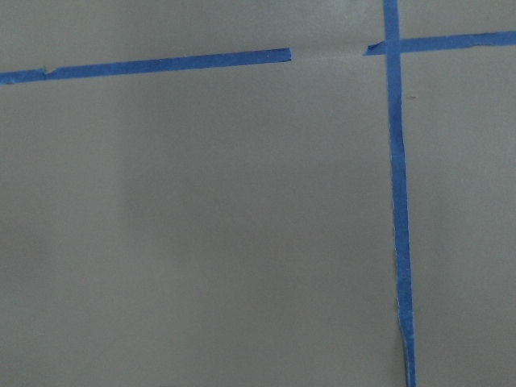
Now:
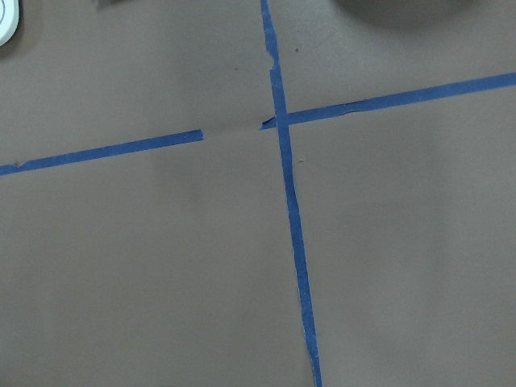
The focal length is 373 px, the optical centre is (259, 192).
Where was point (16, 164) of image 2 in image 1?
[44, 70]
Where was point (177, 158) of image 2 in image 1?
[256, 80]
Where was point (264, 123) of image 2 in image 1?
[369, 48]
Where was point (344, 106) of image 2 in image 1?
[471, 36]
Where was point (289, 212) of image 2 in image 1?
[392, 157]
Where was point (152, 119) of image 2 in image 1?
[229, 31]
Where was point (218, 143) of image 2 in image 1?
[310, 67]
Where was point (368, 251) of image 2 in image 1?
[487, 212]
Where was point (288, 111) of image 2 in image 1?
[401, 36]
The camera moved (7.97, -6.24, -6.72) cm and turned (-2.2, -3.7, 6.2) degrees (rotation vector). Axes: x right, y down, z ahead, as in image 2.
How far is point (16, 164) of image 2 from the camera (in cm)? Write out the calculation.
Same point in image 1: (44, 70)
Lens distortion: small
Without the rotation = (44, 70) rotated by (2.2, 3.7, -6.2) degrees = (60, 81)
Parallax in y = 81 - 164 = -83 px
Pixels from centre = 81 - 192 = -111 px
Depth = (focal length × move down - pixels from centre × move ahead) / parallax = (373 × (-6.24) - (-111) × (-6.72)) / (-83) = (-2327.52 - 745.92) / (-83) = -3073.44 / (-83) = 37.0 cm
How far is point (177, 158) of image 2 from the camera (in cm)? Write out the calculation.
Same point in image 1: (256, 80)
Lens distortion: small
Without the rotation = (256, 80) rotated by (2.2, 3.7, -6.2) degrees = (267, 64)
Parallax in y = 64 - 158 = -94 px
Pixels from centre = 64 - 192 = -128 px
Depth = (focal length × move down - pixels from centre × move ahead) / parallax = (373 × (-6.24) - (-128) × (-6.72)) / (-94) = (-2327.52 - 860.16) / (-94) = -3187.68 / (-94) = 33.9 cm
